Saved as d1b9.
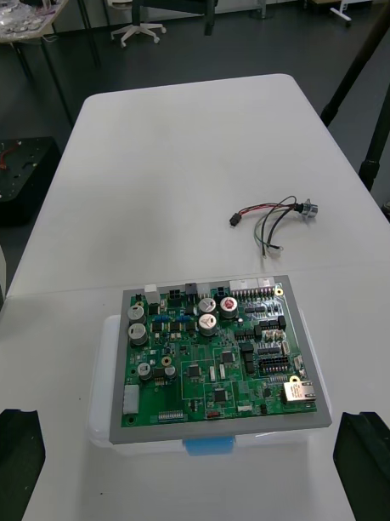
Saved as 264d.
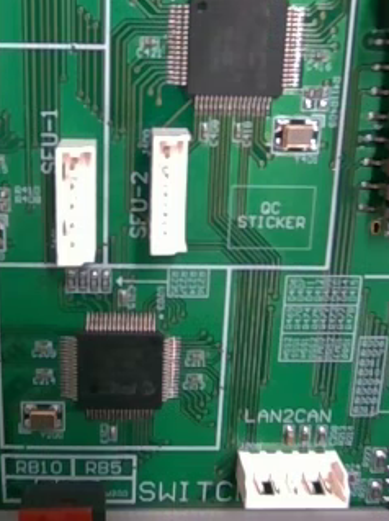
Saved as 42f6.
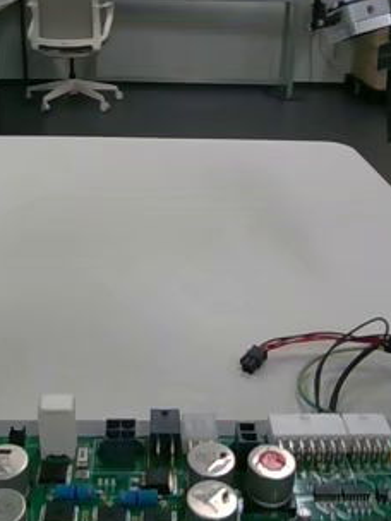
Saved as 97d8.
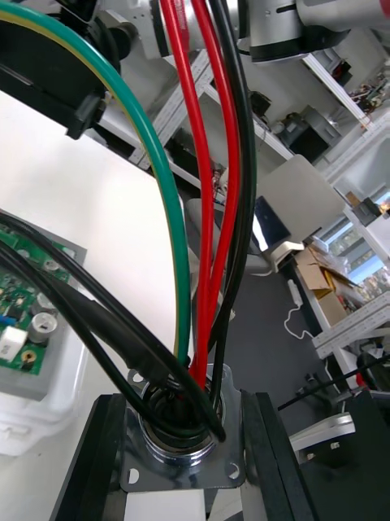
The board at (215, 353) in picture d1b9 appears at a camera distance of 33 cm.
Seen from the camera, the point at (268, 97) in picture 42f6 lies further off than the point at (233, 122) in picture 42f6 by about 68 cm.
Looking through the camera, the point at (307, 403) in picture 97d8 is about 180 cm away.
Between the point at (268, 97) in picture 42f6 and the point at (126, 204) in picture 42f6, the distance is 423 cm.
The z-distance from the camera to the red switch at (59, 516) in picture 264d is 8 cm.
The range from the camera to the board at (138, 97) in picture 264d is 6 cm.
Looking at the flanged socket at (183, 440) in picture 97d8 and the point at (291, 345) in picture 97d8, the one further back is the point at (291, 345) in picture 97d8.
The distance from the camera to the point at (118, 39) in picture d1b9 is 402 cm.
